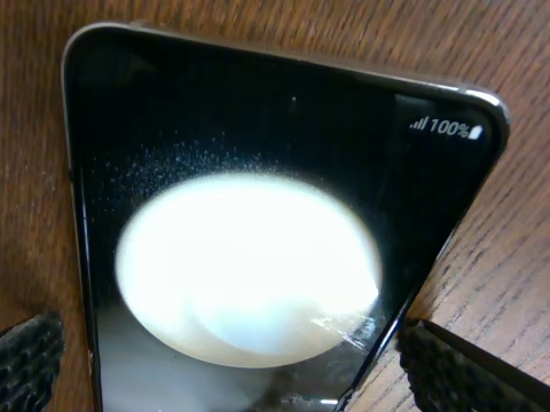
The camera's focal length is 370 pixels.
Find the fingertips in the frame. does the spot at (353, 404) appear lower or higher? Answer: Lower
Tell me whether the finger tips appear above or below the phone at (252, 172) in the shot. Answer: Below
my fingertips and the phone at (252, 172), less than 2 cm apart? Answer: No
